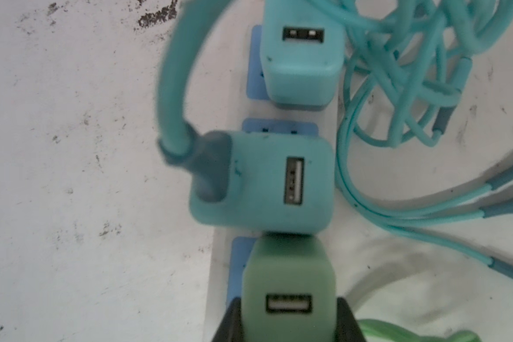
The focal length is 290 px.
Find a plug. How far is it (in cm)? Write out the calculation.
Pixel: (303, 37)
Opposite edges: (261, 33), (345, 41)
Apparent size = sqrt((345 - 261)^2 + (41 - 33)^2) = 84 px
True size ≈ 2.5 cm
Distance = focal length * true size / apparent size = 290 * 2.5 / 84 = 8.6 cm
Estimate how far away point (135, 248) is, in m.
0.142
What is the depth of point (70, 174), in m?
0.147
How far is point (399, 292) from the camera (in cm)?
14.0
